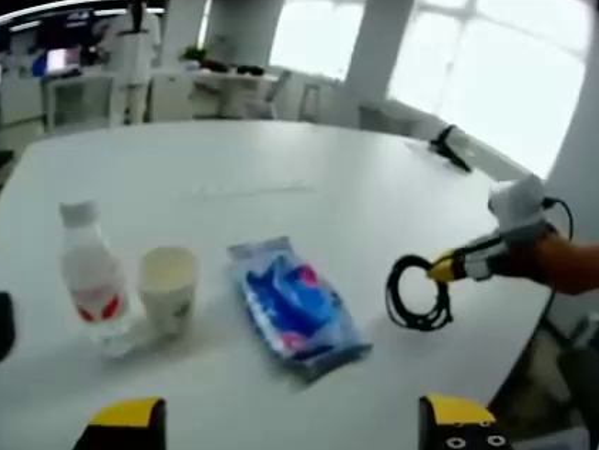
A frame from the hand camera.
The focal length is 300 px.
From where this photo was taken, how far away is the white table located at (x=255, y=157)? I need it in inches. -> 32.4 in
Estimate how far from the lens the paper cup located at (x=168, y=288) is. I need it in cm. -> 26.6 cm
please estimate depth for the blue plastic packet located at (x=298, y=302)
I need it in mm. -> 338 mm
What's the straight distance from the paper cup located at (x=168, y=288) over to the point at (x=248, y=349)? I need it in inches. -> 4.4 in
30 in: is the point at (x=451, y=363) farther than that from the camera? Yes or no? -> No
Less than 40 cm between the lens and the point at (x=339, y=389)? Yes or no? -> Yes
